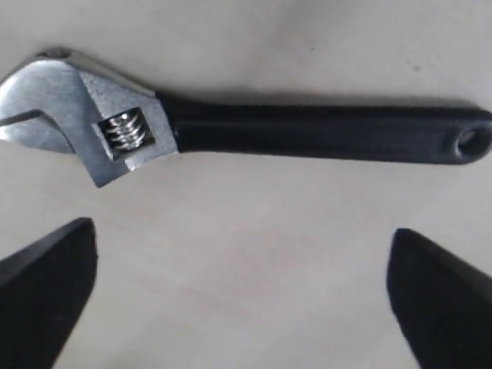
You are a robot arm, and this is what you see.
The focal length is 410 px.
Based on the wrist camera, what up or down move of the end effector aligns it with the wrench @ column 244, row 124 (metres)?
It's 0.029 meters up.

What distance separates the wrench @ column 244, row 124 from the camera (metres)?
The depth is 0.151 meters.

